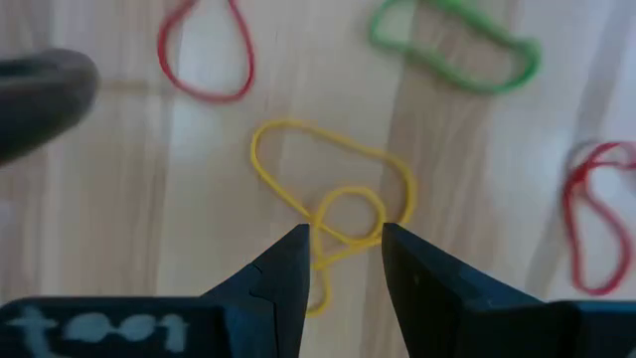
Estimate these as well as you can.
the spot at pixel <554, 255>/the spot at pixel <29, 247> farther from lens: The spot at pixel <554, 255>.
line length the spot at pixel <487, 198> to the spot at pixel <574, 71>: 0.071 meters.
the spot at pixel <363, 252> to the spot at pixel <29, 247> dist: 0.136 meters.
front-most of the spot at pixel <363, 252>, the spot at pixel <148, 24>: The spot at pixel <148, 24>.
depth to the spot at pixel <612, 210>: 0.166 meters.
the spot at pixel <574, 71> camera depth: 0.148 meters.
distance camera to the spot at pixel <487, 198>: 0.153 meters.
